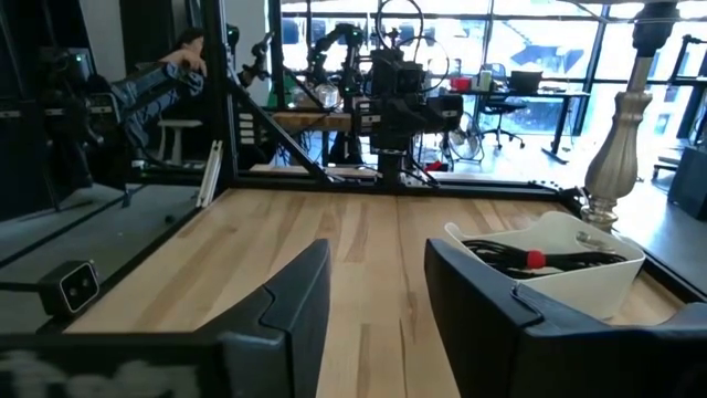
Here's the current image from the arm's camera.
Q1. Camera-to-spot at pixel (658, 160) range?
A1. 355.2 cm

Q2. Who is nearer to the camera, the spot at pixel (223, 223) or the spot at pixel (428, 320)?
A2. the spot at pixel (428, 320)

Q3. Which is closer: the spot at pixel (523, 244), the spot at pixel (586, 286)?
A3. the spot at pixel (586, 286)

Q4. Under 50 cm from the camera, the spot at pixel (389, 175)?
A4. no

